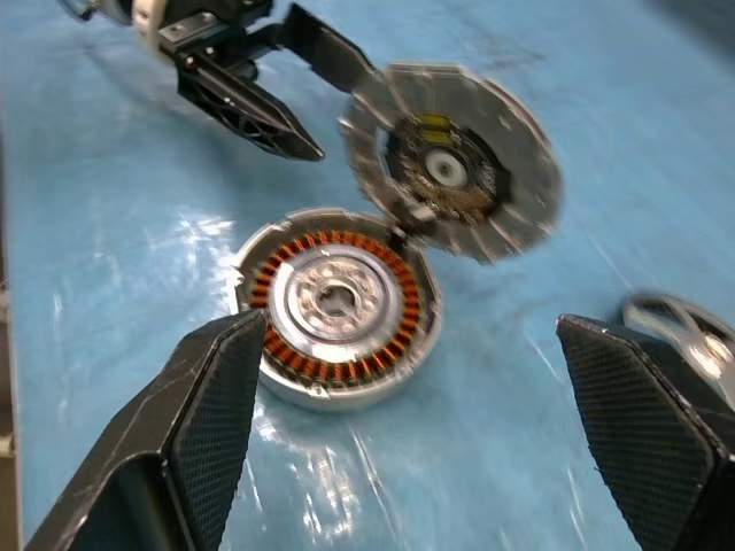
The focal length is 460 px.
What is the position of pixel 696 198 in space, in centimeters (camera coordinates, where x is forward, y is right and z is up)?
(30.2, 22.4, 5.4)

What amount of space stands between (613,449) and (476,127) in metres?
0.114

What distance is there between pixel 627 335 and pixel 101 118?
12.60 inches

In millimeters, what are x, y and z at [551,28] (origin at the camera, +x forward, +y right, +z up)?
(405, 170, 226)

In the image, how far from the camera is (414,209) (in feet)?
0.668

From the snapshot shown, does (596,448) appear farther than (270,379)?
No

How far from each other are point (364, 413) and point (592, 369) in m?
0.129

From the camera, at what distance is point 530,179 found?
0.158 metres

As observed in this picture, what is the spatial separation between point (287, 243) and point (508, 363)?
0.403 ft

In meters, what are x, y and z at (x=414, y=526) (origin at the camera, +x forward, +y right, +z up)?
(0.181, 0.020, -0.100)

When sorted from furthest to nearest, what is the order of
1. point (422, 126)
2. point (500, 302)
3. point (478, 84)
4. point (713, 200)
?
point (713, 200), point (500, 302), point (422, 126), point (478, 84)

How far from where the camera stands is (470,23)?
1.297ft

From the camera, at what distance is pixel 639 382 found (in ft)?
0.246

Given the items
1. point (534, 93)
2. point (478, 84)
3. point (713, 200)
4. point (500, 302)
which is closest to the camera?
point (478, 84)

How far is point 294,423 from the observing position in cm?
19.8

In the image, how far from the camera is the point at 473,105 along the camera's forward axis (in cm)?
15.4

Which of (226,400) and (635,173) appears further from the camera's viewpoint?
(635,173)

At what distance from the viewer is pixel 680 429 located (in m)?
0.065

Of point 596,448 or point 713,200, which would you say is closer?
point 596,448

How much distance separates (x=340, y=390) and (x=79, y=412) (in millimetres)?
112

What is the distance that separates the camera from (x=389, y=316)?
0.667 feet

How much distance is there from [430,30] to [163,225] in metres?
0.281

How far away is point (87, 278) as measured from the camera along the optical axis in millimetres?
226
